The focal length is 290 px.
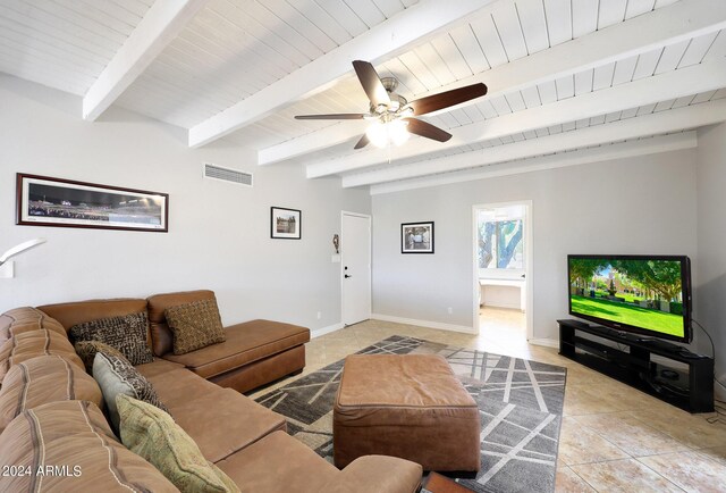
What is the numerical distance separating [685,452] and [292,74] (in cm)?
367

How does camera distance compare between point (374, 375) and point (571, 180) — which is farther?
point (571, 180)

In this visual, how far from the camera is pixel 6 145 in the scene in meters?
2.10

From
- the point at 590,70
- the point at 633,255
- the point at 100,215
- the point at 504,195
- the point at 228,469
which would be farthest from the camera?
the point at 504,195

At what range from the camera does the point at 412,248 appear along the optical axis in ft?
17.5

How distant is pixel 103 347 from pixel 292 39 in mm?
2131

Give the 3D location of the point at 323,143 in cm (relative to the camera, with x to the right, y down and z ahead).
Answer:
(-41, -107, 307)

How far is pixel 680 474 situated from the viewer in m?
1.75

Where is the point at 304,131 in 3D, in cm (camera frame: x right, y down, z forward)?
(-62, -123, 314)

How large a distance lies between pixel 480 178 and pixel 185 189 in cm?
403

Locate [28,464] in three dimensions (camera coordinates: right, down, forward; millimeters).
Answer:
(-670, 436, 590)

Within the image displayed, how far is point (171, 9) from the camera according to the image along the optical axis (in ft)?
4.55

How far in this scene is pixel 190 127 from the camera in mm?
3049

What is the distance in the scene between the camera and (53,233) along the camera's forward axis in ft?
7.53

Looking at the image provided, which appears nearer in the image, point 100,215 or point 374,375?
point 374,375

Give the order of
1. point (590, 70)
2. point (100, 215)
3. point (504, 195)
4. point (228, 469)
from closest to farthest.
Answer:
point (228, 469) → point (590, 70) → point (100, 215) → point (504, 195)

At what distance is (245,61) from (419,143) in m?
2.02

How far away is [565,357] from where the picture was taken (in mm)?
3582

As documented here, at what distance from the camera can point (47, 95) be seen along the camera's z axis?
227 cm

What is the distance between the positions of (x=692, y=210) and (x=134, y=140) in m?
5.74

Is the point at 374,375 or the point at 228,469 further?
the point at 374,375

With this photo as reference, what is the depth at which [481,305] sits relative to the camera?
7184 mm

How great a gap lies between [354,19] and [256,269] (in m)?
2.92
